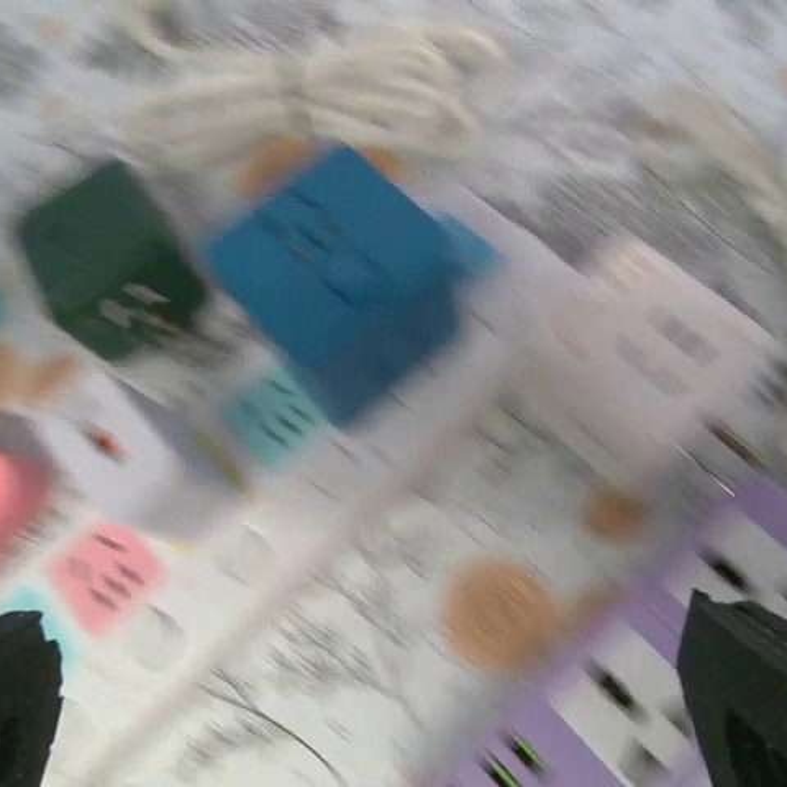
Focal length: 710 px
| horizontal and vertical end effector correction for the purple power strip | 62 millimetres right, 102 millimetres down |
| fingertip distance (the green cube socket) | 215 millimetres |
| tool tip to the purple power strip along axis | 73 millimetres |
